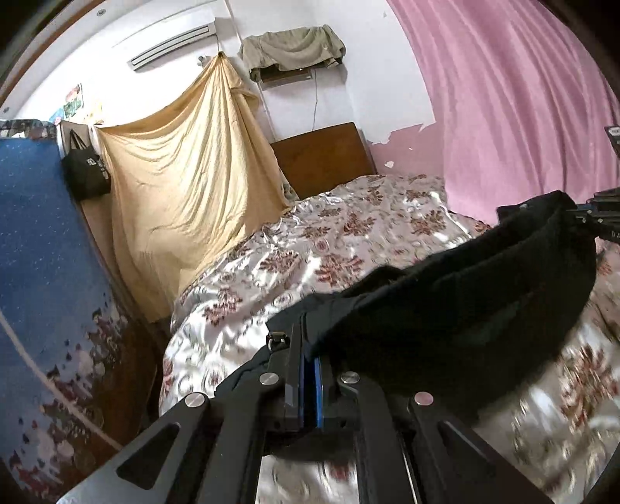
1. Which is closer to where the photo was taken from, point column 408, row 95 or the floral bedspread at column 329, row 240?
The floral bedspread at column 329, row 240
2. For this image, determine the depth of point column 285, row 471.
About 9 inches
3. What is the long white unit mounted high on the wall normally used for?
It's an air conditioner, used for cooling a room.
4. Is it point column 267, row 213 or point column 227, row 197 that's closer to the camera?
Point column 227, row 197
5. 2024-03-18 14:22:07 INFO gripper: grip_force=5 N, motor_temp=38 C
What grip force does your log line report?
The log reports a grip force of 5 N.
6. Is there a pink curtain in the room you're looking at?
Yes, a pink curtain hangs on the right.
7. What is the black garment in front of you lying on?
A bed with a floral cover
